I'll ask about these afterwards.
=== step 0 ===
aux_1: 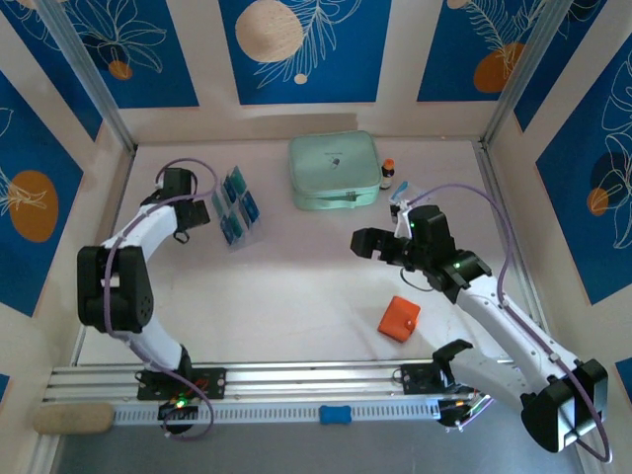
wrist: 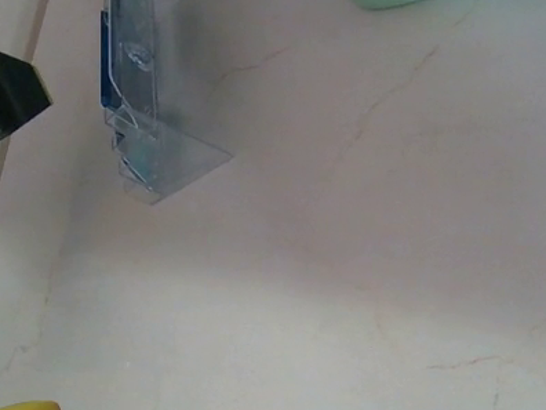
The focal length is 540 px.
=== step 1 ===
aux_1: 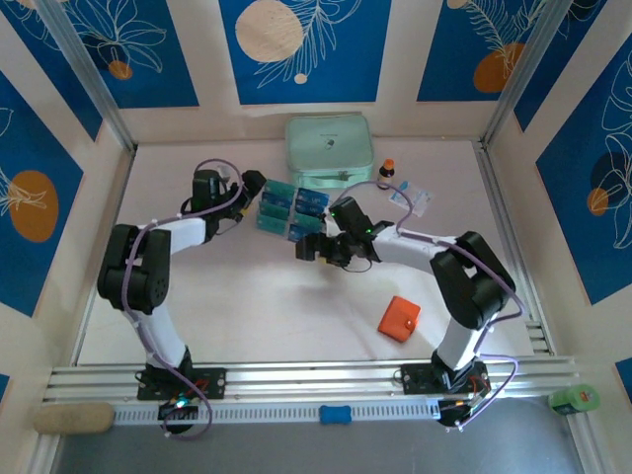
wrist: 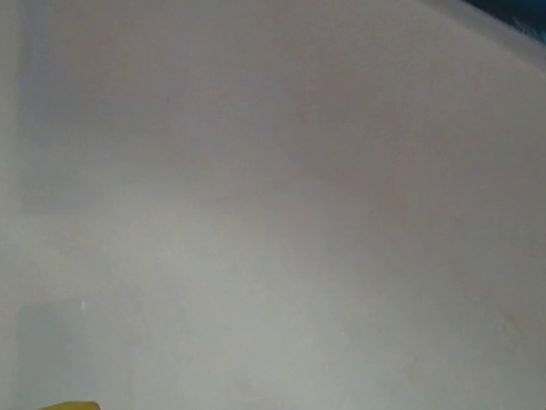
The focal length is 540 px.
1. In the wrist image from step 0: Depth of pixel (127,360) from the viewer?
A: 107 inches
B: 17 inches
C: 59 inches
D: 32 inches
B
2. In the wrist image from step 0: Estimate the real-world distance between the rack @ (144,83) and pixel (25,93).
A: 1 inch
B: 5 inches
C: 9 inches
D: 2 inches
B
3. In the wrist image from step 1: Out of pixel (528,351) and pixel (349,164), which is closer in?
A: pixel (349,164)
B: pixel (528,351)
B
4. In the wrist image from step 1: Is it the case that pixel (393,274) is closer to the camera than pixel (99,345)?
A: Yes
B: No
A
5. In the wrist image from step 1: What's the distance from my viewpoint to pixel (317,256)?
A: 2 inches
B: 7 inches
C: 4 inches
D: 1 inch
B
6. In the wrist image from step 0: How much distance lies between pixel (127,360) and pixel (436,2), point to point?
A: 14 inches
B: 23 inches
A
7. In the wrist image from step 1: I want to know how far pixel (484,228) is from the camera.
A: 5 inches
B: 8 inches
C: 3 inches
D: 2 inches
A
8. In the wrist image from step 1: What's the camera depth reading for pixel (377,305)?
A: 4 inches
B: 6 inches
B
